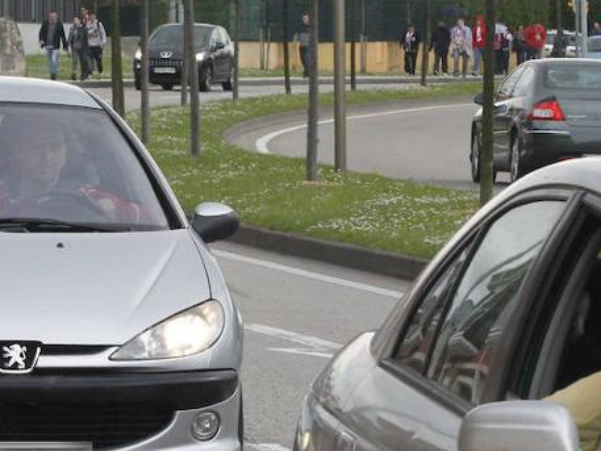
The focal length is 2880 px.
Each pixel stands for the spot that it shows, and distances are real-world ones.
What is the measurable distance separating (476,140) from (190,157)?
11.9ft

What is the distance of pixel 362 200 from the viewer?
1116 inches

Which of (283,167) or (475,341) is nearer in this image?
(475,341)

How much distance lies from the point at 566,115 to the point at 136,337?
2358 centimetres

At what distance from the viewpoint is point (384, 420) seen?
18.4ft

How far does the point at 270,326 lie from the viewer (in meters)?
17.9

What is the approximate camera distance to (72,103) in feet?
38.0

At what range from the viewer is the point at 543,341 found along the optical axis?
514cm

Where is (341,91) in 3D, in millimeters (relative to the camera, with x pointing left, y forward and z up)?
(-484, 34436, 1598)

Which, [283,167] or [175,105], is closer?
[283,167]

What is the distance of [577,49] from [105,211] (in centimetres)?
6664

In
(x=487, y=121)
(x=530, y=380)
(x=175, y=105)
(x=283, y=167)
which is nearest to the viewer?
(x=530, y=380)

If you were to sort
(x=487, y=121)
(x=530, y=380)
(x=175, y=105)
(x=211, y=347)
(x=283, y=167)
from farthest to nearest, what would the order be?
(x=175, y=105)
(x=283, y=167)
(x=487, y=121)
(x=211, y=347)
(x=530, y=380)

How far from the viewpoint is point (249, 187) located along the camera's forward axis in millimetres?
30895

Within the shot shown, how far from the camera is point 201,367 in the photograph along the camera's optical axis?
10.0 m

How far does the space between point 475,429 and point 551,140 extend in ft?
93.8

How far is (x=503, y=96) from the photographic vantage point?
115 feet

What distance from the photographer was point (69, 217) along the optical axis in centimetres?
1083

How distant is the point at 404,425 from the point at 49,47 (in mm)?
70239

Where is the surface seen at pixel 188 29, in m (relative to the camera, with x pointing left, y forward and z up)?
(1.51, 38.89, 2.64)

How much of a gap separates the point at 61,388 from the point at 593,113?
23920mm

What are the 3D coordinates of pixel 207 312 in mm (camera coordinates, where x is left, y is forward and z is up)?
(329, 10157, -306)

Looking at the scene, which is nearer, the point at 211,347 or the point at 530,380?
the point at 530,380
